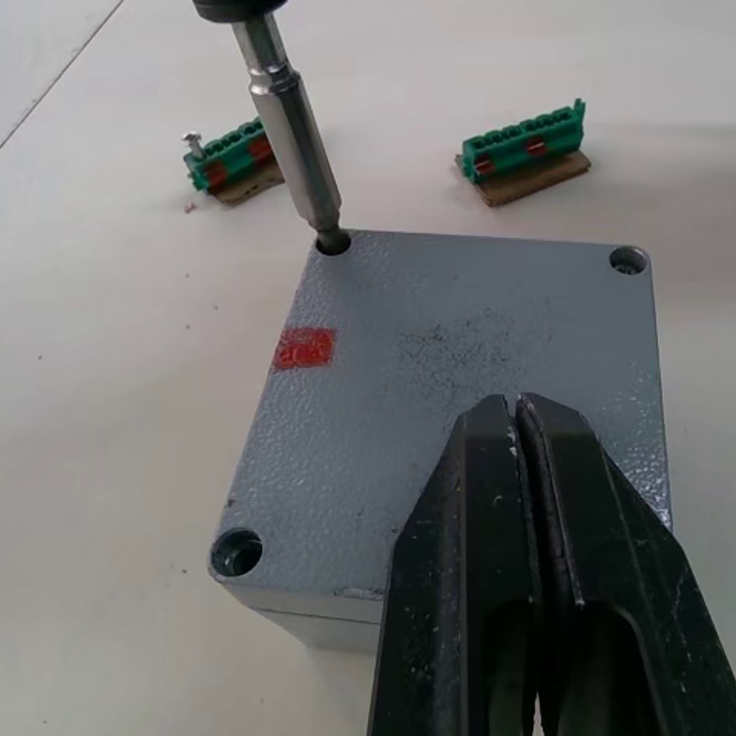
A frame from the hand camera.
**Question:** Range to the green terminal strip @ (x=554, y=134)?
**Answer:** approx. 7.7 inches

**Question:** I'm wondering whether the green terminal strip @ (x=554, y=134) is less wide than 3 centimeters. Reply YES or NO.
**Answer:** YES

